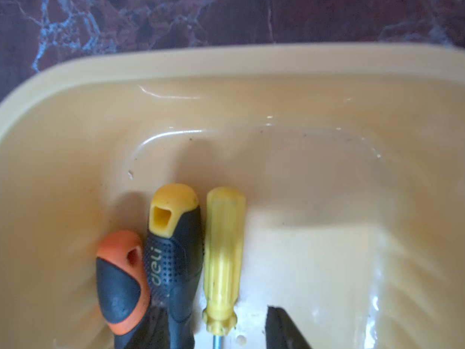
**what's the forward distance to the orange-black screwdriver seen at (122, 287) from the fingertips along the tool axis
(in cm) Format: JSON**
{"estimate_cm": 2}

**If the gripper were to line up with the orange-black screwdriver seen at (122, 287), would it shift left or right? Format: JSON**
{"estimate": "left"}

